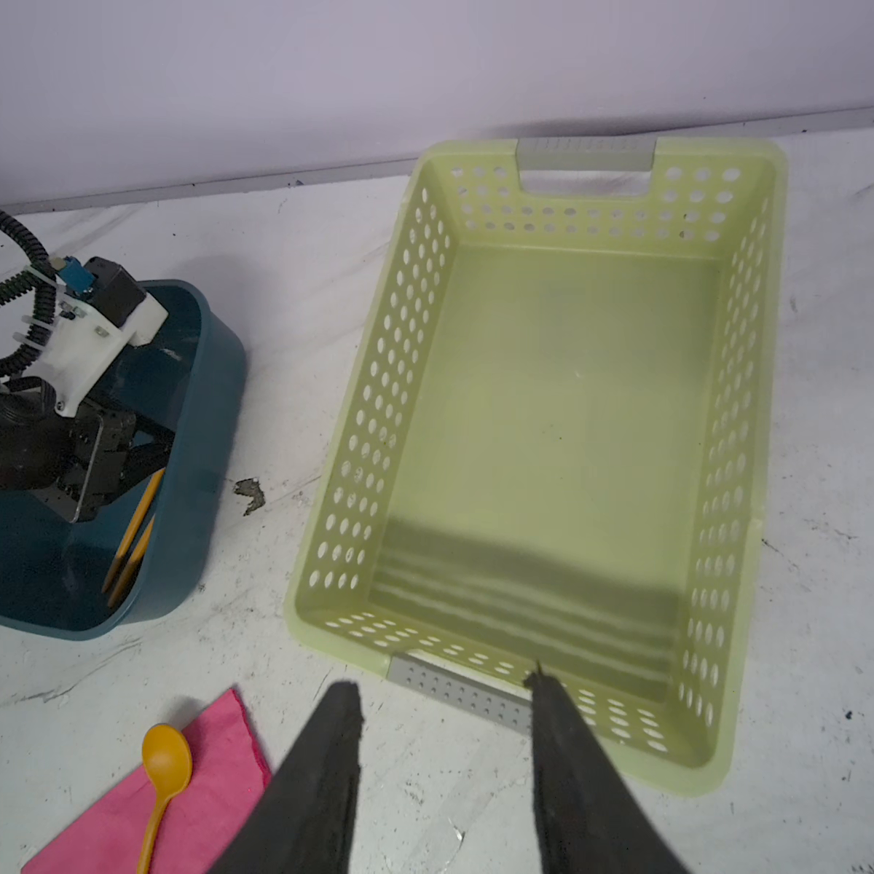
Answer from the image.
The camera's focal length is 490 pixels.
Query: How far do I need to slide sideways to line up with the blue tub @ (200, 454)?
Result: left 6.6 inches
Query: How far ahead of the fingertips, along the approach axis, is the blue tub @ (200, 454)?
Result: 9.8 inches
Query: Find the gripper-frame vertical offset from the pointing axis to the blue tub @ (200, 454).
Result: down 3.6 inches
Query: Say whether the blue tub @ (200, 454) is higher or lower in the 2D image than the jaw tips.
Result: higher
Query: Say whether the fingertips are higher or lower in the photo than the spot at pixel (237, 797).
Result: higher
